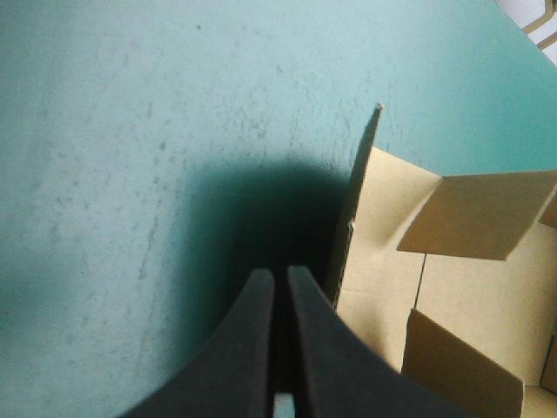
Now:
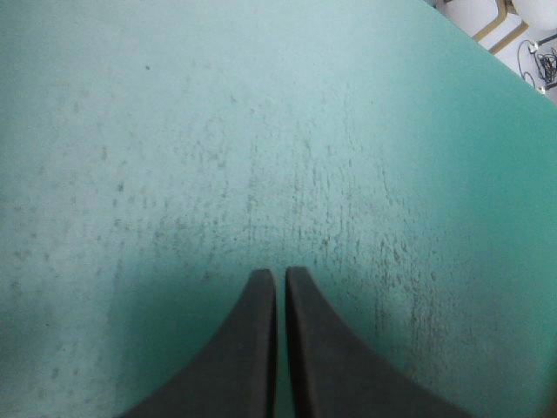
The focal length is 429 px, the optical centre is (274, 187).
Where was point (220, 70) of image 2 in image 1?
[269, 38]
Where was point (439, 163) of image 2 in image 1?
[476, 158]
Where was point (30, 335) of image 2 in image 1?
[65, 281]
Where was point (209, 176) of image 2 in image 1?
[248, 144]
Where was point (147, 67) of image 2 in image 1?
[198, 26]
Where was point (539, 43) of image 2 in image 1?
out of view
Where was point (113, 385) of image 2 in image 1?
[139, 339]
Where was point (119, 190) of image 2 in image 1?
[161, 148]
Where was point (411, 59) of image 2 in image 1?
[461, 47]
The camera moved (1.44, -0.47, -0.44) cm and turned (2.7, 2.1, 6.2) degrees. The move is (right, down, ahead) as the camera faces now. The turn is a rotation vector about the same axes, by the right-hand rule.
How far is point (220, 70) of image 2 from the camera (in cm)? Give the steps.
In image 1: (269, 38)
Lens distortion: small
With the camera's turn undone = (269, 38) rotated by (-2.7, -2.1, -6.2) degrees = (239, 62)
Shift in x = 239 − 220 = 19 px
Pixels from centre = 239 − 274 = -35 px
Depth = (focal length × move right − pixels from centre × move ahead) ÷ shift = (429 × 1.44 − (-35) × (-0.44)) ÷ 19 = (617.76 − 15.4) ÷ 19 = 602.36 ÷ 19 = 31.7 cm
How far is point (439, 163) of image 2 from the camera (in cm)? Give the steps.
In image 1: (476, 158)
Lens distortion: small
With the camera's turn undone = (476, 158) rotated by (-2.7, -2.1, -6.2) degrees = (453, 158)
Shift in x = 453 − 439 = 14 px
Pixels from centre = 453 − 274 = 179 px
Depth = (focal length × move right − pixels from centre × move ahead) ÷ shift = (429 × 1.44 − 179 × (-0.44)) ÷ 14 = (617.76 − (-78.76)) ÷ 14 = 696.52 ÷ 14 = 49.8 cm
